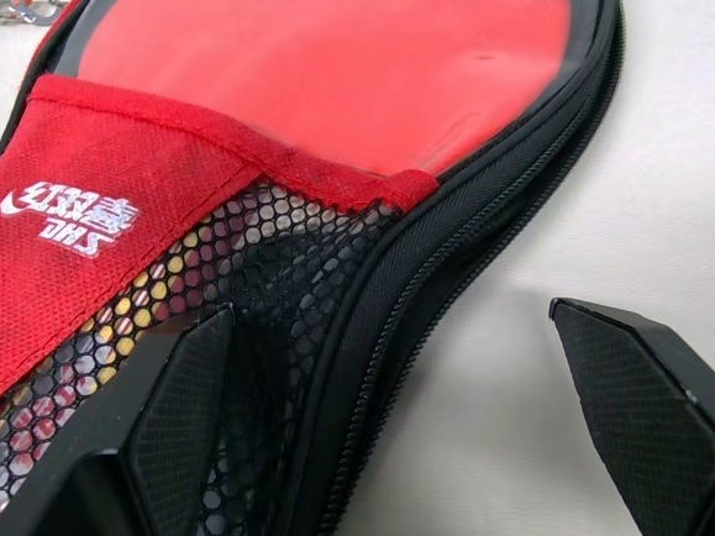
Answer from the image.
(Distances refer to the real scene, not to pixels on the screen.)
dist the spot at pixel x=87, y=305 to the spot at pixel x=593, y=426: 10.2 cm
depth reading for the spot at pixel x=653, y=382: 7.1 cm
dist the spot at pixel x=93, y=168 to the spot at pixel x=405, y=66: 8.5 cm
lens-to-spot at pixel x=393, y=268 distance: 10.2 cm
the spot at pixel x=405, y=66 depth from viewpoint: 13.3 cm
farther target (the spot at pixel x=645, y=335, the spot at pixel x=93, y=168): The spot at pixel x=93, y=168
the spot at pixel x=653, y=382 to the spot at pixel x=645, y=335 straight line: 0.8 cm
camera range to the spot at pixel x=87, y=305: 10.0 cm
